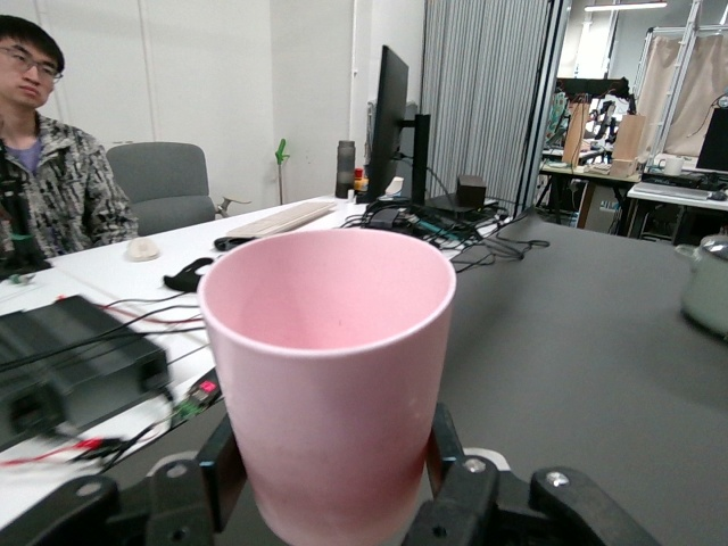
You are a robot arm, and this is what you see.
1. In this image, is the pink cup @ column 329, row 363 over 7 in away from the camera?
no
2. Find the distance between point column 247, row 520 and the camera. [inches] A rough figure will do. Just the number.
15
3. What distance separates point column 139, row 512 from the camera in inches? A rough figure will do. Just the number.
4
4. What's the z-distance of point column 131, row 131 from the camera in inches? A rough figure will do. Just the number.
80
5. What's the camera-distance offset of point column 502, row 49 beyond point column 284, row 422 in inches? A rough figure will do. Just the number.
89
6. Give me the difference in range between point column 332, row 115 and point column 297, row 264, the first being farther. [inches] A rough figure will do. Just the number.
91
